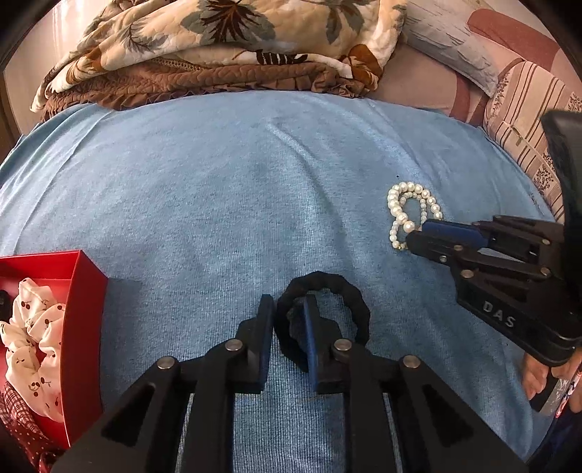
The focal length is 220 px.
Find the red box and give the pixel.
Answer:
(86,291)

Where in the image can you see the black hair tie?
(329, 295)

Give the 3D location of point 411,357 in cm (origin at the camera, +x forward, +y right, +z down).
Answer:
(6.5, 4.5, 4.2)

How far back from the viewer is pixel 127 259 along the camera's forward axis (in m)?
0.126

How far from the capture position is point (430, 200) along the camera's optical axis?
17.8cm

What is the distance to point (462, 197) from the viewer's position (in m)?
0.207

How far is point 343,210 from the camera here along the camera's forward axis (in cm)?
17.1

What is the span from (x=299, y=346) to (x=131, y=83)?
477mm

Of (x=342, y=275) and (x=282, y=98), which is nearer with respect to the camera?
(x=342, y=275)

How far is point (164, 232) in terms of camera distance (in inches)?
5.58

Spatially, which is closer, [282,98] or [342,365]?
[342,365]

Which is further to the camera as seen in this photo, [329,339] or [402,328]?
[402,328]

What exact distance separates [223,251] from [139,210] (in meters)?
0.086

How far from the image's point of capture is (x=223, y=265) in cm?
13.4

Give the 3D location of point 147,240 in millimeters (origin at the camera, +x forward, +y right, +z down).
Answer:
(136, -101, -2)

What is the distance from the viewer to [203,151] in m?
0.196

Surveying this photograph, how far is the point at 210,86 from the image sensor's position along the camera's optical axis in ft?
0.962

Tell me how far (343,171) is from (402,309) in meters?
0.132

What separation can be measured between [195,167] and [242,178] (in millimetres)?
48
